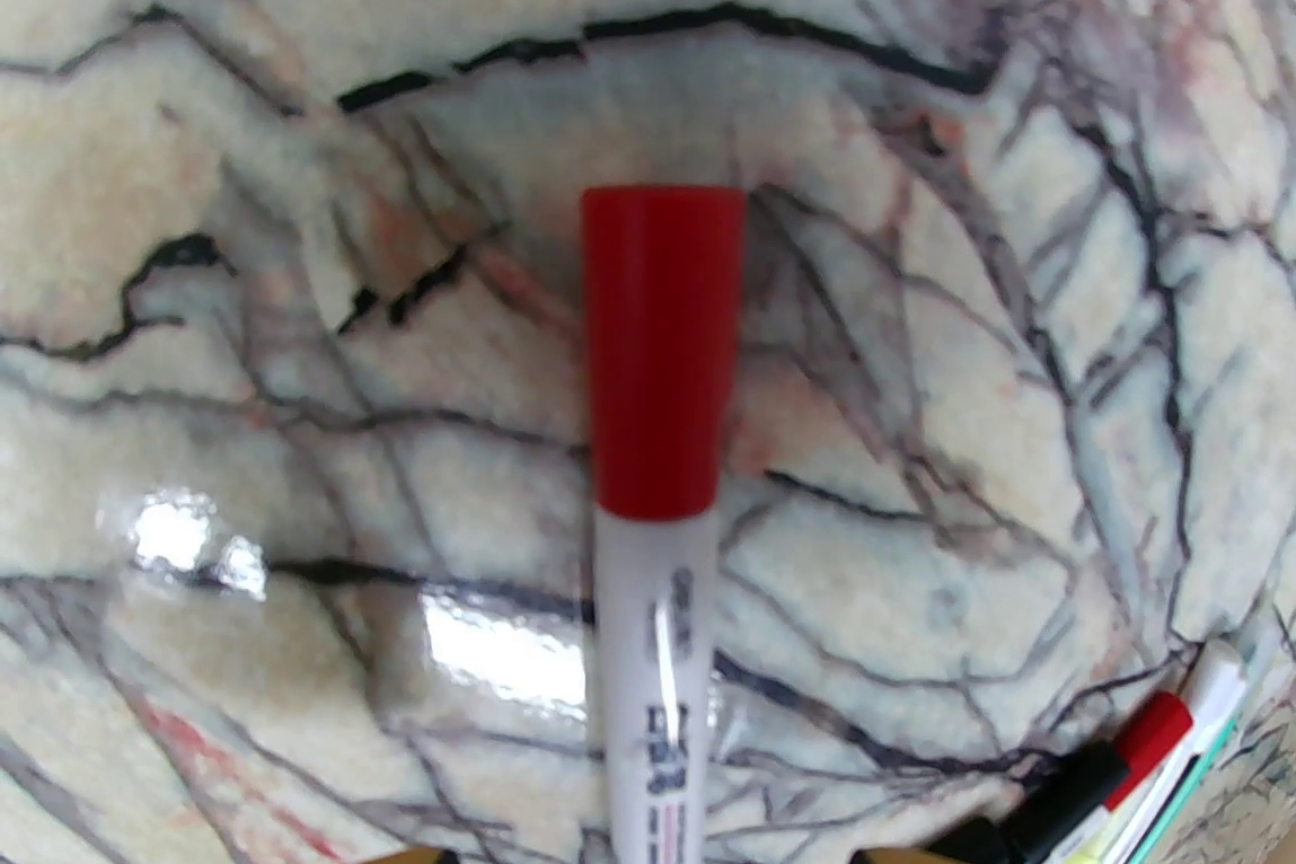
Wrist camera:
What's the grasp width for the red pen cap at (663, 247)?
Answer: 0.6 inches
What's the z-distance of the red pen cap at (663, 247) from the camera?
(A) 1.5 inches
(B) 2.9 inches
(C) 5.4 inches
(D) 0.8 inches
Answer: B
